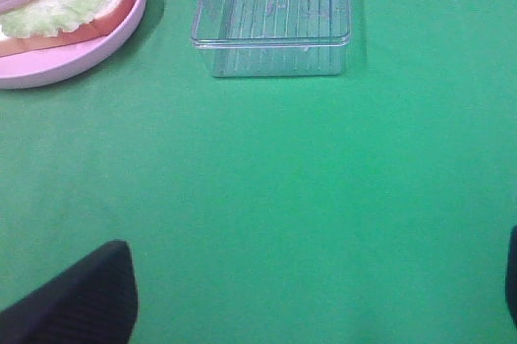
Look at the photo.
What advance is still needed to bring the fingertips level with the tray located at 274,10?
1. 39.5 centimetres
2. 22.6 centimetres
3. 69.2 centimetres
1.

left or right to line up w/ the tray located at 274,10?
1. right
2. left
2.

